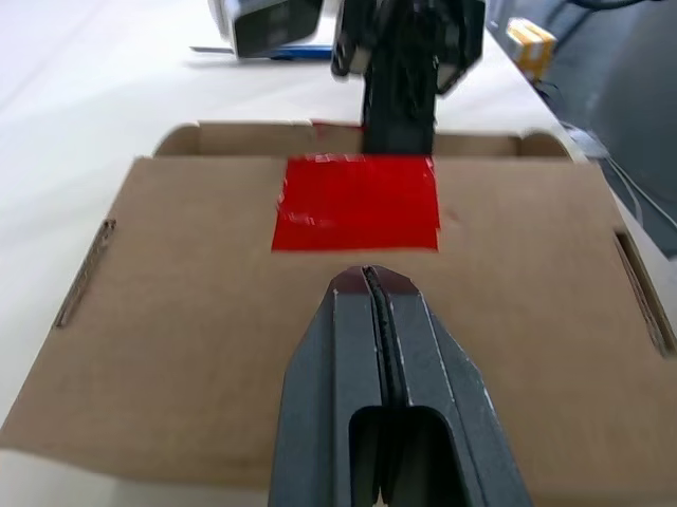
Query: The red tape width? Reply in plain English.
Result: The real width of the red tape is roughly 4.7 cm.
Query: Could you check which is nearer to the camera, the red tape or the box seen at (153, 385)? Reply in plain English.
Result: Comparing the red tape and the box seen at (153, 385), the smaller distance from the camera belongs to the box.
Query: how far is it the box seen at (153, 385) to the red tape seen at (342, 201)
Reply in plain English.
Result: The Euclidean distance from the box seen at (153, 385) to the red tape seen at (342, 201) measures 7.0 cm.
